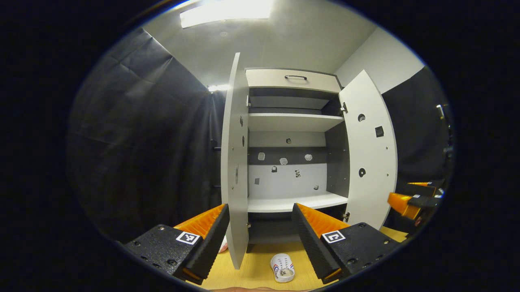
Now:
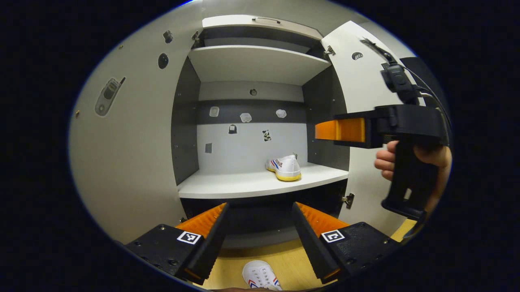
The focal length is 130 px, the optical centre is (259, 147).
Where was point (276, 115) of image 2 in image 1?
[305, 158]
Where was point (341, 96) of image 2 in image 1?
[348, 147]
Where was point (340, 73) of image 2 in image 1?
[348, 131]
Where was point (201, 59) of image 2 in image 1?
[252, 119]
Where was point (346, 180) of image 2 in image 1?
[346, 204]
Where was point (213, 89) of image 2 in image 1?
[259, 138]
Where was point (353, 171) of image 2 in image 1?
[351, 199]
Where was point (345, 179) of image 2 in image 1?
[345, 203]
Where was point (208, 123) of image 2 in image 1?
[257, 164]
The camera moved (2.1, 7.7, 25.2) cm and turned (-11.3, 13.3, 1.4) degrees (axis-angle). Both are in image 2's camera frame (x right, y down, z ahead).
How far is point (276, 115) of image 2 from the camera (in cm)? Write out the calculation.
In image 1: (305, 158)
Lens distortion: too large to triangulate
Depth by eye ≈ 55.5 cm
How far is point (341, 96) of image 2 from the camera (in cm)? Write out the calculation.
In image 1: (348, 147)
Lens distortion: too large to triangulate
Depth by eye ≈ 34.2 cm
